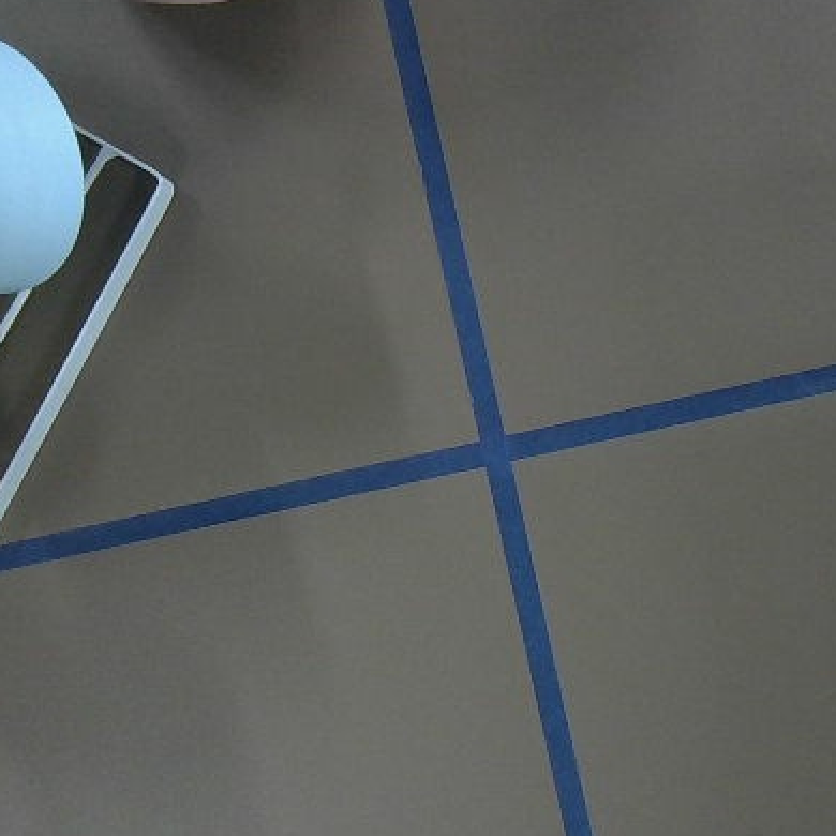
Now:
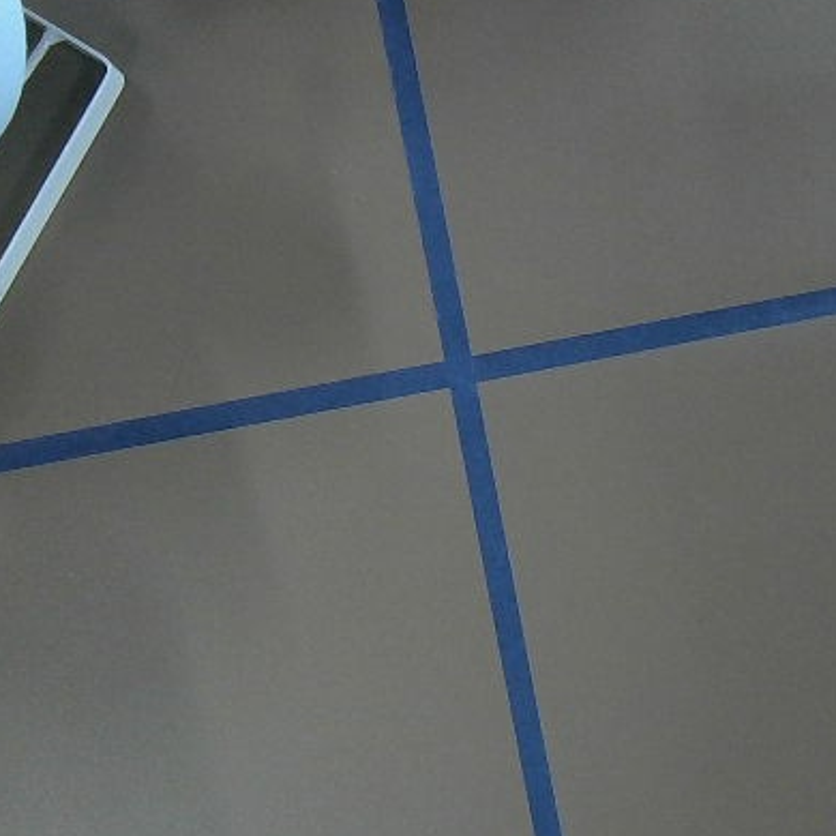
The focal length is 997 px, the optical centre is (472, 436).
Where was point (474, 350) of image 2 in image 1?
[508, 430]
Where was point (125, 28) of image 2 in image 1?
[174, 142]
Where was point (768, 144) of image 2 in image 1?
[787, 223]
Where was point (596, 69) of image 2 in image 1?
[618, 159]
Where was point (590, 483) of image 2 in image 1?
[624, 555]
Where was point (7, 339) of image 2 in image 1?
[72, 433]
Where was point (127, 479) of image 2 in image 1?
[185, 560]
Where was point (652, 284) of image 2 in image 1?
[678, 361]
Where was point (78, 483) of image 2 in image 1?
[139, 565]
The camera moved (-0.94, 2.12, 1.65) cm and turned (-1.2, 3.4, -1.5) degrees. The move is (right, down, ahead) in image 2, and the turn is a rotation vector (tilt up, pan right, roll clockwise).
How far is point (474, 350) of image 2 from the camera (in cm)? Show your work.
Match in image 1: (508, 430)
Lens distortion: small
Corrected for the turn = (508, 430) rotated by (1.2, -3.4, 1.5) degrees = (449, 409)
Shift in y = 409 - 350 = 59 px
Pixels from centre = 409 - 436 = -27 px
Depth = (focal length · move down - pixels from centre · move ahead) / shift = (997 · 2.12 - (-27) · 1.65) / 59 = (2113.64 - (-44.55)) / 59 = 2158.19 / 59 = 36.6 cm
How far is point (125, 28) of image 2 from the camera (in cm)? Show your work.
Match in image 1: (174, 142)
Lens distortion: small
Corrected for the turn = (174, 142) rotated by (1.2, -3.4, 1.5) degrees = (114, 104)
Shift in y = 104 - 28 = 76 px
Pixels from centre = 104 - 436 = -332 px
Depth = (focal length · move down - pixels from centre · move ahead) / shift = (997 · 2.12 - (-332) · 1.65) / 76 = (2113.64 - (-547.8)) / 76 = 2661.44 / 76 = 35.0 cm
